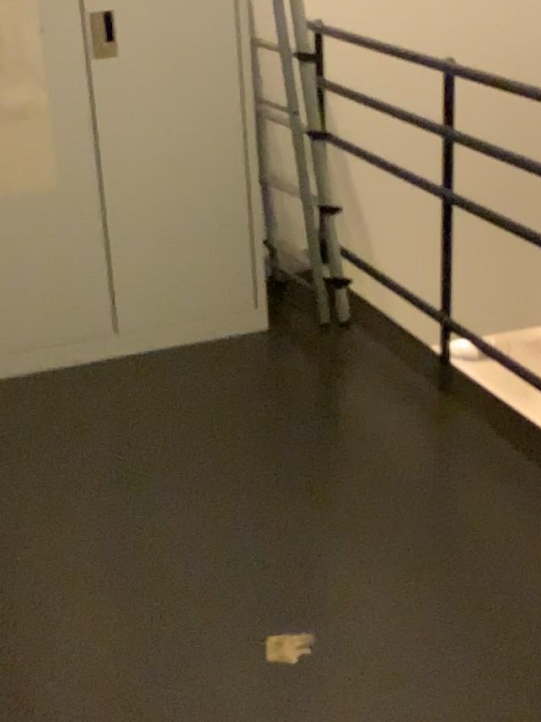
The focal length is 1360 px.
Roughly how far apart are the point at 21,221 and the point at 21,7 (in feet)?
2.04

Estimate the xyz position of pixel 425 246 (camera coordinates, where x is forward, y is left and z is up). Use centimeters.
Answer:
(401, -46, 34)

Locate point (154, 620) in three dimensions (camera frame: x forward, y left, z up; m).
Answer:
(2.80, 0.24, -0.53)

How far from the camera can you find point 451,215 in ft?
12.6

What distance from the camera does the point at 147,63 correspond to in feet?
12.8

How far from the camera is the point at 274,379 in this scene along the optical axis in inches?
155

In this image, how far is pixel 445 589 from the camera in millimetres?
2863

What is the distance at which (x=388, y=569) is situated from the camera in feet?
9.66

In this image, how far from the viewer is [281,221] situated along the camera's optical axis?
4.25 meters

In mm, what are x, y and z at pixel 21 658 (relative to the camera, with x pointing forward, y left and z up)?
(2698, 491, -586)

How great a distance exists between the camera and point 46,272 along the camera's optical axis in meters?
4.02

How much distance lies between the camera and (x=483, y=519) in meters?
3.14

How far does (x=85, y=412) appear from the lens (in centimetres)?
381
